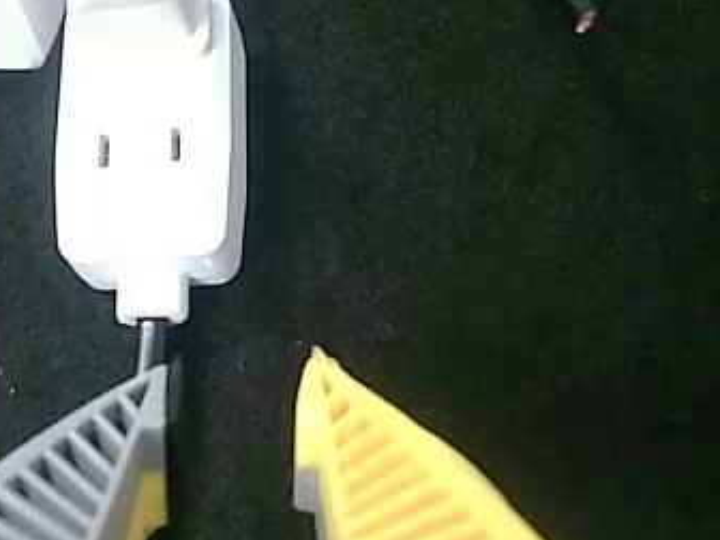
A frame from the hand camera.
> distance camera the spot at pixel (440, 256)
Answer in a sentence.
In camera coordinates, the spot at pixel (440, 256) has a depth of 17.3 centimeters.
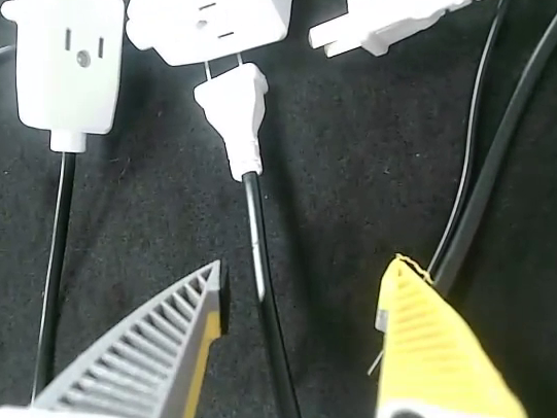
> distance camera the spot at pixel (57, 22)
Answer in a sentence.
In camera coordinates, the spot at pixel (57, 22) has a depth of 14.9 centimeters.
